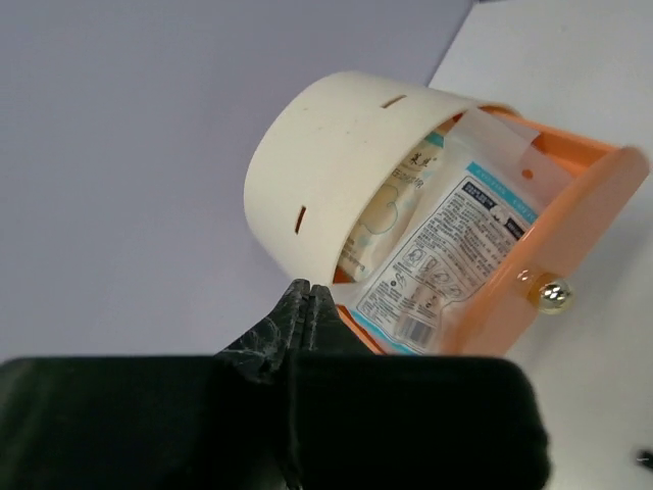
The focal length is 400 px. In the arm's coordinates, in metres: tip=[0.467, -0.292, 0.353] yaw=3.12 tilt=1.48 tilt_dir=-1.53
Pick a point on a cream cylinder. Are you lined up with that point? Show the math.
Cream cylinder: at (334, 145)
Spot straight below the gripper: (522, 424)
Offset right in the picture ≈ -0.037 m
Offset up in the picture ≈ 0.164 m
Picture right, in the arm's axes = (cos(yaw), sin(yaw)) = (cos(3.12), sin(3.12)) = (-1.000, 0.022)
Picture up, in the arm's axes = (-sin(yaw), cos(yaw)) = (-0.022, -1.000)
Move = offset right · picture right + offset up · picture up = -0.037 · (-1.000, 0.022) + 0.164 · (-0.022, -1.000) = (0.033, -0.165) m
New position = tip + move = (0.467, -0.292) + (0.033, -0.165) = (0.500, -0.457) m
Length of the move = √(0.033² + (-0.165)²) = 0.168 m
Lined up (within 0.02 m)? 0.168 ≥ 0.02, so no
